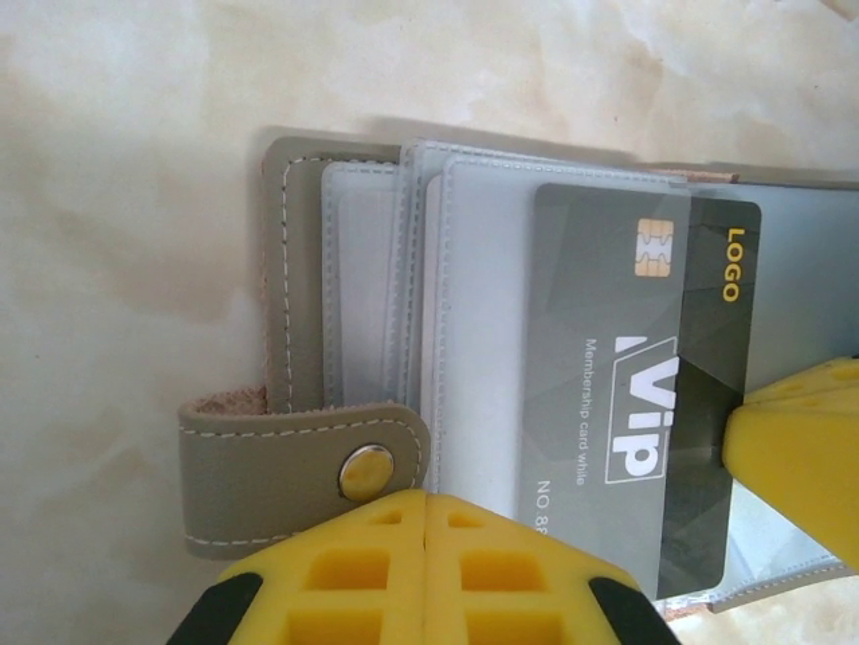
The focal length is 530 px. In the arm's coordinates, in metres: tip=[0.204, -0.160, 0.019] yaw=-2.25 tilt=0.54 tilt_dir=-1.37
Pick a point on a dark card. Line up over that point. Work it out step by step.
Dark card: pixel (632, 363)
Going straight down, the gripper lands at: (407, 501)
Error right in the image ≈ 0.044 m
Error up in the image ≈ 0.027 m
Image right, in the arm's axes = (cos(yaw), sin(yaw)) = (cos(-2.25), sin(-2.25)) = (-0.628, -0.778)
Image up, in the arm's axes = (-sin(yaw), cos(yaw)) = (0.778, -0.628)
Move = error right * image right + error up * image up = 0.044 * (-0.628, -0.778) + 0.027 * (0.778, -0.628) = (-0.007, -0.051) m
New position = tip + move = (0.204, -0.160) + (-0.007, -0.051) = (0.197, -0.211) m
Length of the move = sqrt((-0.007)^2 + (-0.051)^2) = 0.051 m
Lined up to begin with (within 0.02 m)? 0.051 >= 0.02, so no
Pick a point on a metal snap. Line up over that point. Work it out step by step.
Metal snap: pixel (365, 473)
Going straight down, the gripper lands at: (407, 501)
Error right in the image ≈ -0.013 m
Error up in the image ≈ 0.013 m
Image right, in the arm's axes = (cos(yaw), sin(yaw)) = (cos(-2.25), sin(-2.25)) = (-0.628, -0.778)
Image up, in the arm's axes = (-sin(yaw), cos(yaw)) = (0.778, -0.628)
Move = error right * image right + error up * image up = -0.013 * (-0.628, -0.778) + 0.013 * (0.778, -0.628) = (0.018, 0.002) m
New position = tip + move = (0.204, -0.160) + (0.018, 0.002) = (0.222, -0.158) m
Length of the move = sqrt(0.018^2 + 0.002^2) = 0.018 m
Lined up to begin with (within 0.02 m)? 0.018 < 0.02, so yes
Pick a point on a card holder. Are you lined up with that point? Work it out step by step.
Card holder: pixel (304, 269)
Going straight down, the gripper lands at: (407, 501)
Error right in the image ≈ -0.019 m
Error up in the image ≈ 0.045 m
Image right, in the arm's axes = (cos(yaw), sin(yaw)) = (cos(-2.25), sin(-2.25)) = (-0.628, -0.778)
Image up, in the arm's axes = (-sin(yaw), cos(yaw)) = (0.778, -0.628)
Move = error right * image right + error up * image up = -0.019 * (-0.628, -0.778) + 0.045 * (0.778, -0.628) = (0.047, -0.013) m
New position = tip + move = (0.204, -0.160) + (0.047, -0.013) = (0.251, -0.173) m
Length of the move = sqrt(0.047^2 + (-0.013)^2) = 0.049 m
Lined up (within 0.02 m)? 0.049 >= 0.02, so no
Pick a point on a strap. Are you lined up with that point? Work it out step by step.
Strap: pixel (270, 470)
Going straight down, the gripper lands at: (407, 501)
Error right in the image ≈ -0.027 m
Error up in the image ≈ 0.014 m
Image right, in the arm's axes = (cos(yaw), sin(yaw)) = (cos(-2.25), sin(-2.25)) = (-0.628, -0.778)
Image up, in the arm's axes = (-sin(yaw), cos(yaw)) = (0.778, -0.628)
Move = error right * image right + error up * image up = -0.027 * (-0.628, -0.778) + 0.014 * (0.778, -0.628) = (0.028, 0.012) m
New position = tip + move = (0.204, -0.160) + (0.028, 0.012) = (0.232, -0.148) m
Length of the move = sqrt(0.028^2 + 0.012^2) = 0.030 m
Lined up (within 0.02 m)? 0.030 >= 0.02, so no
